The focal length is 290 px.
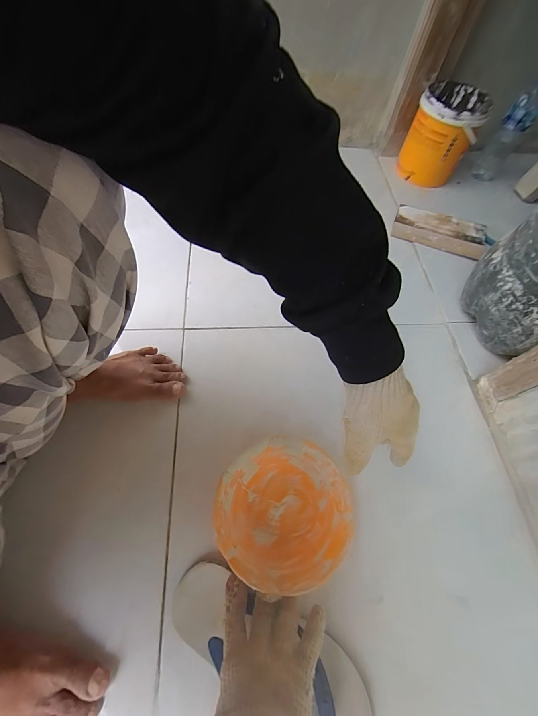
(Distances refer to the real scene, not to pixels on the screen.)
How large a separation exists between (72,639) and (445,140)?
1.06 metres

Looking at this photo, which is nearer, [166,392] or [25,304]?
[25,304]

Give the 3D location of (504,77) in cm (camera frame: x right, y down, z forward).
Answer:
(61.4, -73.3, 76.8)

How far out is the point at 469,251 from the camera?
0.62 m

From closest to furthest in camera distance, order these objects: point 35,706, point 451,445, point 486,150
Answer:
point 35,706, point 451,445, point 486,150

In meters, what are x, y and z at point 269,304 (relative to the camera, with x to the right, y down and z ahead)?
(0.001, -0.099, 0.537)

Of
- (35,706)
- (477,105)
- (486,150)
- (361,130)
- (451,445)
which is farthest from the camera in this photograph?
(361,130)

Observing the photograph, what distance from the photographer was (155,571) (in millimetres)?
552

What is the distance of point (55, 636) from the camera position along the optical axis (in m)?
0.33

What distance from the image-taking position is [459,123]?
2.033 feet

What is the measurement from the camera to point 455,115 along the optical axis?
0.61 meters

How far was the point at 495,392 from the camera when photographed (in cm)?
46.4

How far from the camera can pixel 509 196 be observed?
0.74m

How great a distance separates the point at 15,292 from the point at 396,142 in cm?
94.3

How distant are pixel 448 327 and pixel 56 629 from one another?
725mm

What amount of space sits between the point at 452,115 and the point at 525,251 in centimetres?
39.6

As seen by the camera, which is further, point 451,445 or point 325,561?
point 451,445

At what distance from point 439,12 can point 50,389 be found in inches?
35.73

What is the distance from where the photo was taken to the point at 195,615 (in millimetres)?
340

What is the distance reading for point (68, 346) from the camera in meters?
0.19

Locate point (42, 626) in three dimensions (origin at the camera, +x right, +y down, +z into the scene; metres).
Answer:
(-0.254, 0.302, 0.331)

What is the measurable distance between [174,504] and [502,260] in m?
0.61

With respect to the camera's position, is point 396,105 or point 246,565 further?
point 396,105
